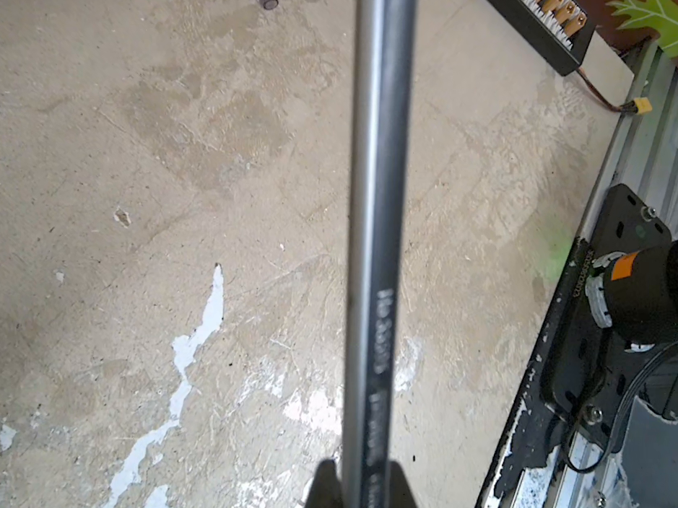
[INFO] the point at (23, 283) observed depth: 9.0 in
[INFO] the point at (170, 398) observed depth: 9.5 in
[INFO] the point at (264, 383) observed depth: 10.3 in
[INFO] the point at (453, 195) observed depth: 13.5 in
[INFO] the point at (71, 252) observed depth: 9.4 in
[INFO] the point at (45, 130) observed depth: 9.7 in
